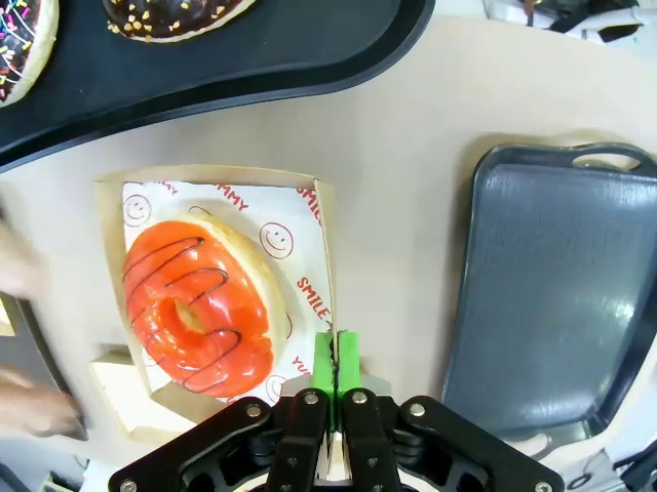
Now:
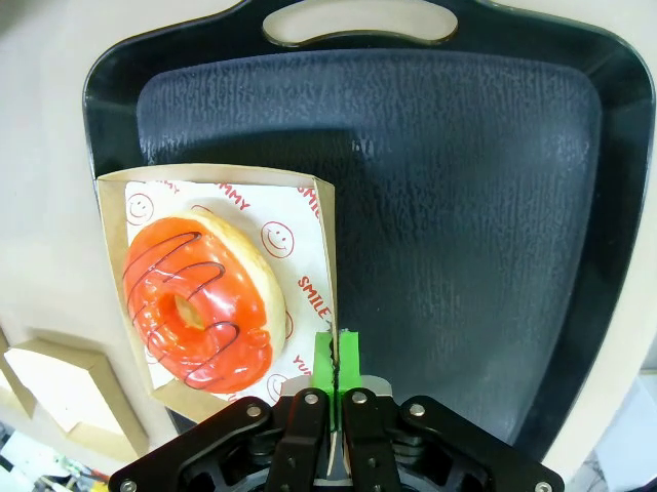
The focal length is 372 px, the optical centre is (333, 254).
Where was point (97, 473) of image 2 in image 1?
out of view
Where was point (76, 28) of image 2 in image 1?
[434, 108]
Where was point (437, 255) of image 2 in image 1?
[608, 271]
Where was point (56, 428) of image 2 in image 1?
hidden
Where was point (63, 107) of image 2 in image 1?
[411, 169]
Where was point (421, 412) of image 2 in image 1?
on the gripper
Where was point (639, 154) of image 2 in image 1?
out of view
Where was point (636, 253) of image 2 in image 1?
out of view
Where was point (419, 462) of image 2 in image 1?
on the gripper
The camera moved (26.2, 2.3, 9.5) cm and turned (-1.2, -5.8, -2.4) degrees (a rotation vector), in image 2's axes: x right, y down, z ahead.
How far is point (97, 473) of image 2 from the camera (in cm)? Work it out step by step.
Same point in image 1: out of view, so can't triangulate
Depth by eye ≈ 64.6 cm
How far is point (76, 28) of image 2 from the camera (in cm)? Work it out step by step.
Same point in image 1: (434, 108)
Lens distortion: too large to triangulate
Depth by eye ≈ 15.5 cm
